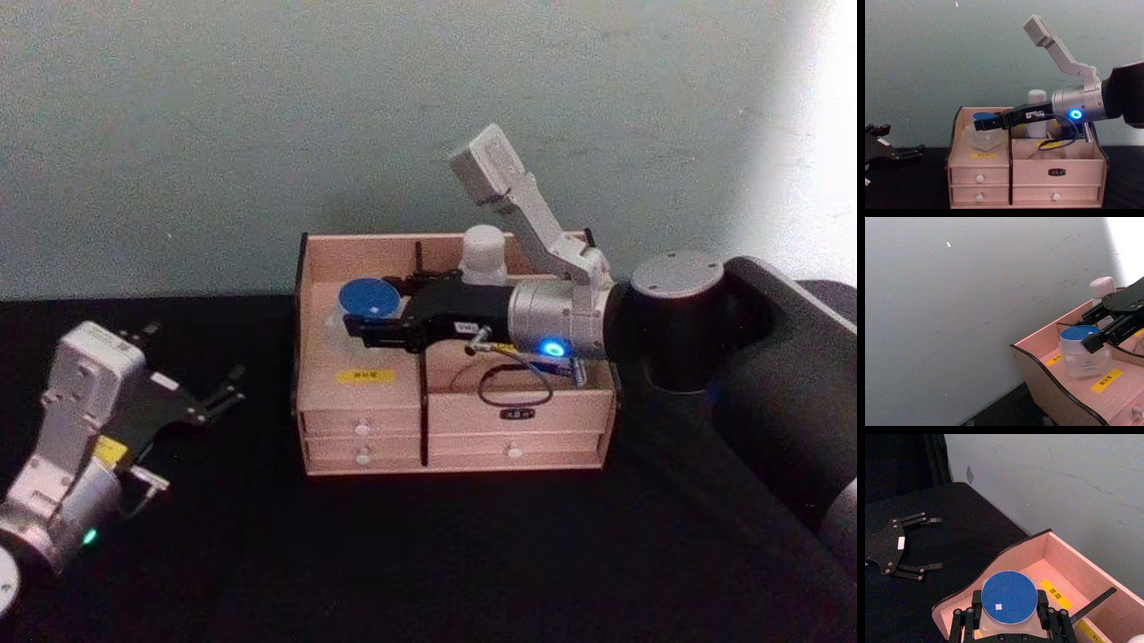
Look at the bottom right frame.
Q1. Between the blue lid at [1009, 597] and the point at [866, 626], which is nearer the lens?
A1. The blue lid at [1009, 597]

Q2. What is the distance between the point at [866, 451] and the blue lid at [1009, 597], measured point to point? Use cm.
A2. 75.3 centimeters

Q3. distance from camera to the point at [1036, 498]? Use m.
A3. 0.401 meters

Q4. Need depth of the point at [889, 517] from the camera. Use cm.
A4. 54.6 centimeters

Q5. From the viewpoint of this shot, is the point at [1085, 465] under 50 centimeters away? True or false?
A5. True

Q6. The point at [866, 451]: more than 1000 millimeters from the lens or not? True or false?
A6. False

